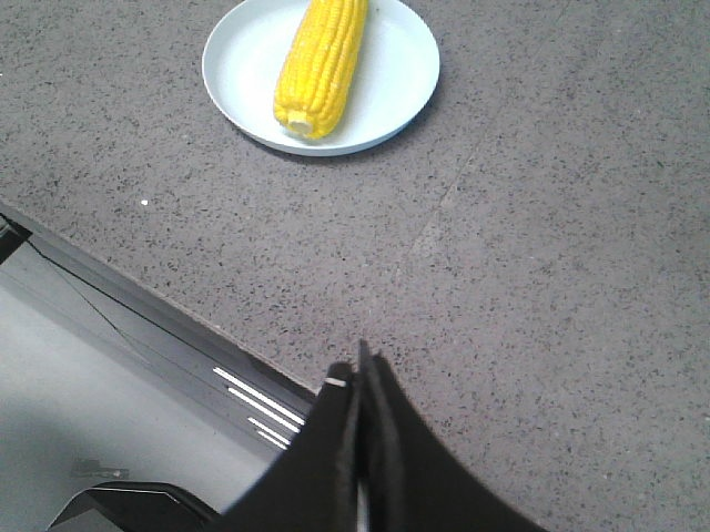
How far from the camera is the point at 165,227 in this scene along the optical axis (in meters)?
0.37

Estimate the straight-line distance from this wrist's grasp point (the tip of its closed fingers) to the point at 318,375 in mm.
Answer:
214

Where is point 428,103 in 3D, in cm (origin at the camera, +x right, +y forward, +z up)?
(6.1, 43.5, 11.9)

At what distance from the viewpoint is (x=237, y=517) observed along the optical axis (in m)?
0.06

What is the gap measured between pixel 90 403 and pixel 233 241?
761 millimetres

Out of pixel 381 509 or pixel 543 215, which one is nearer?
pixel 381 509

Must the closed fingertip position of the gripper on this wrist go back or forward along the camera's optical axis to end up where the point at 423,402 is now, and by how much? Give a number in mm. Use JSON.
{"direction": "forward", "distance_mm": 202}

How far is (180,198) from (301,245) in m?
0.09

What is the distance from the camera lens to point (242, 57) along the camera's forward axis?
450 mm

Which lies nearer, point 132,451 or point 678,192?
point 678,192

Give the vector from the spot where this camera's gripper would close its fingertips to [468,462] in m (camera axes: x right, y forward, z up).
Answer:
(0.062, 0.187, -0.084)

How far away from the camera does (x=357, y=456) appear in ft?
0.29

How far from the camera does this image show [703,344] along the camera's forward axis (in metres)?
0.34

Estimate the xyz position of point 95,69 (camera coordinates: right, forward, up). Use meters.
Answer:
(-0.206, 0.445, 0.148)

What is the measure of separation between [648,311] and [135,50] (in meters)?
0.43

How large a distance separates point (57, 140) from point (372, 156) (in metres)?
0.23

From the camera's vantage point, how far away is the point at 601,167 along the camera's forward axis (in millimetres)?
404

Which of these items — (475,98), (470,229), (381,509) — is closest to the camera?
(381,509)

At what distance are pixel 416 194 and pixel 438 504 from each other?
33.5 cm

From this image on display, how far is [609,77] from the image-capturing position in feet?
1.48

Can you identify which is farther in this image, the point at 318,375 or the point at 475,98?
the point at 475,98

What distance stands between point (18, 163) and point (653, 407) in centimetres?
45.0

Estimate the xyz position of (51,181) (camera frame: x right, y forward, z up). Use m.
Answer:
(-0.212, 0.390, 0.051)

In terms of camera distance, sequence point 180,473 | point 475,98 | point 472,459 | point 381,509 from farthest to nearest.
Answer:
1. point 180,473
2. point 475,98
3. point 472,459
4. point 381,509

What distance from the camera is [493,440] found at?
30.9 centimetres

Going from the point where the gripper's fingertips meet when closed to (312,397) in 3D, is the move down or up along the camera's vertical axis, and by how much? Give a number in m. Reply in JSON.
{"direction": "down", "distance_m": 0.055}

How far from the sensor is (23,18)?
0.47m
